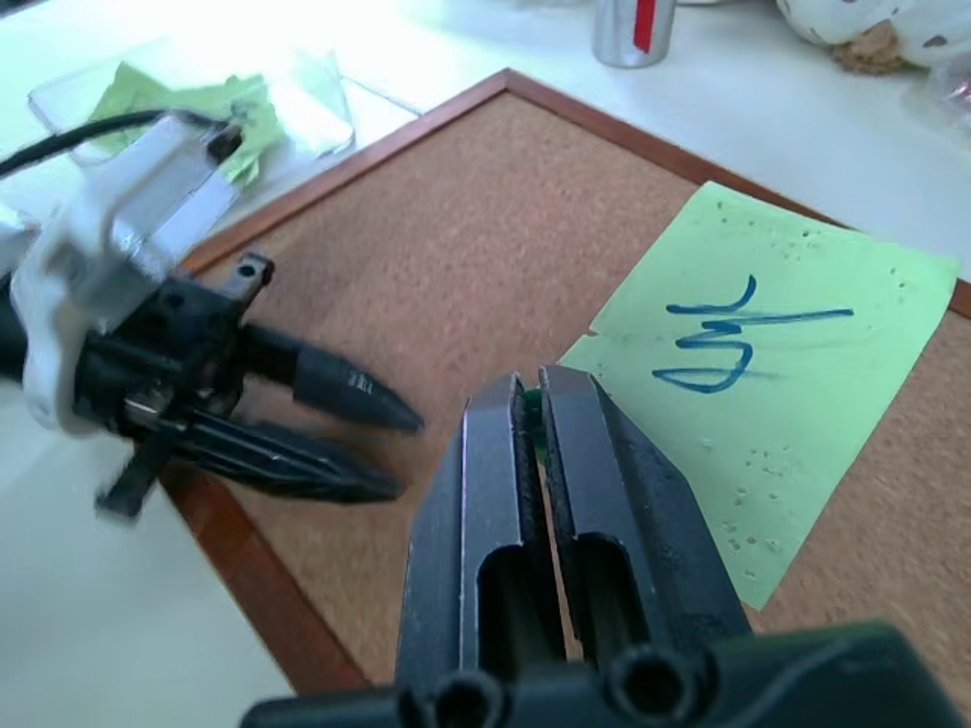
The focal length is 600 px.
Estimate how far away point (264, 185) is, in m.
0.335
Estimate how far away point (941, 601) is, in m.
0.195
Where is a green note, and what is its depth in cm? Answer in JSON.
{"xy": [766, 332], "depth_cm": 26.0}
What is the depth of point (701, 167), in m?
0.328
